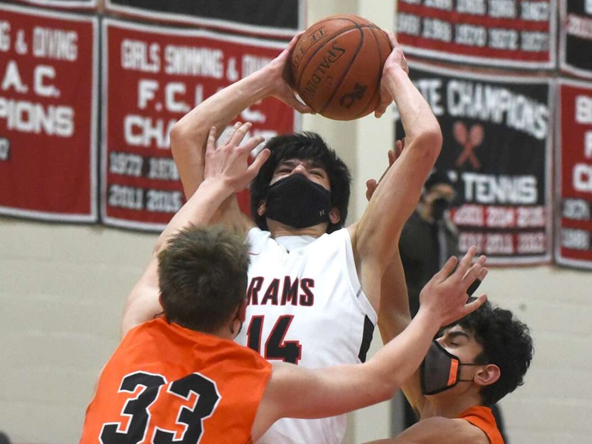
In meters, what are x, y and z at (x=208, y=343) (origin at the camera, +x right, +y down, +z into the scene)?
(-0.22, 0.31, 4.63)

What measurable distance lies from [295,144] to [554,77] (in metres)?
7.20

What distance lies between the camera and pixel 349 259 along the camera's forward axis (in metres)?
5.92

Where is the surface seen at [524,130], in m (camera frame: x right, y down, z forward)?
(1.65, -0.66, 13.23)

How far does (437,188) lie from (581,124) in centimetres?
216

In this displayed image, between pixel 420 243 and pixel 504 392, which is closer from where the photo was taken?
pixel 504 392

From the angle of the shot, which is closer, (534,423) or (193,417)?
(193,417)

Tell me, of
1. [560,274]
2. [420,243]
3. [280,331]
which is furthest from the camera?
[560,274]

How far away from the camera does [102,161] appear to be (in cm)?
1199

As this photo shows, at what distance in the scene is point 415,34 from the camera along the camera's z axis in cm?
1284

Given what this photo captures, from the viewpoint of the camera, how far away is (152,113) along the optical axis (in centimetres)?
1213

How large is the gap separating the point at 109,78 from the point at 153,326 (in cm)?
745

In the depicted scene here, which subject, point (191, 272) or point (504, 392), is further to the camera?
point (504, 392)

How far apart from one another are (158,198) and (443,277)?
277 inches

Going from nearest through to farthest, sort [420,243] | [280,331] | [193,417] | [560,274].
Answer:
[193,417]
[280,331]
[420,243]
[560,274]

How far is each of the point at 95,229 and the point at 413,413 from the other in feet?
8.27

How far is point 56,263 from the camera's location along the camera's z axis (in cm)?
1185

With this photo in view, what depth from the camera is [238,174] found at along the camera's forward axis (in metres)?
5.86

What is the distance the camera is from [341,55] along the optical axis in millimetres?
6277

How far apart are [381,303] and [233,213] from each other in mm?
684

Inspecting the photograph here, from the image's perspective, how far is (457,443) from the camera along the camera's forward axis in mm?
5882

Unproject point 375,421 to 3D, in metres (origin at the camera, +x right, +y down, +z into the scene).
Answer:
(0.52, 1.31, 11.97)

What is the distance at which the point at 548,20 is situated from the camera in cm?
1345
